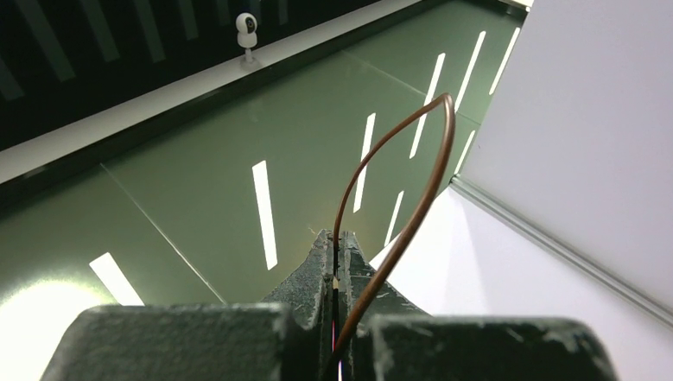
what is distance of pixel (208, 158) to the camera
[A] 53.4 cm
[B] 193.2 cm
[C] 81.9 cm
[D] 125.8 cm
[D]
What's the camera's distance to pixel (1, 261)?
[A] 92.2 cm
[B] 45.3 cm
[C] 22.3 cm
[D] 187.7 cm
[A]
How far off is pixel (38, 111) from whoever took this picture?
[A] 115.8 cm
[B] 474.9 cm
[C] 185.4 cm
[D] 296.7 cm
[A]
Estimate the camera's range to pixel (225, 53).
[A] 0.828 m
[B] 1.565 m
[B]
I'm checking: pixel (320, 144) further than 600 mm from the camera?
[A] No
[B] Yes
[B]
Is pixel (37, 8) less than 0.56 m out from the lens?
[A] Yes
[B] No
[B]
